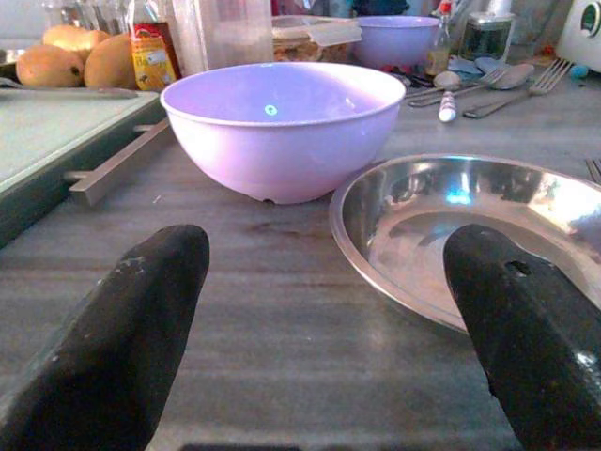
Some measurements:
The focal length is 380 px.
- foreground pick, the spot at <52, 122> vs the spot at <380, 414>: the spot at <380, 414>
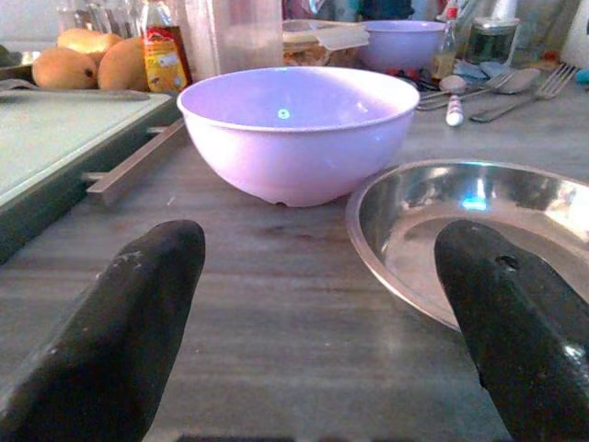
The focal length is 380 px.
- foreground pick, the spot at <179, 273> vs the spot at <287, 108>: the spot at <179, 273>
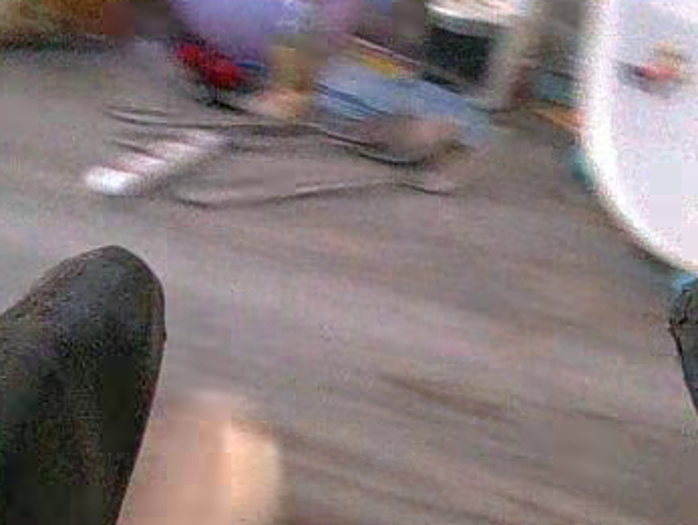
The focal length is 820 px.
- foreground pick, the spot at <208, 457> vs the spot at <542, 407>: the spot at <208, 457>
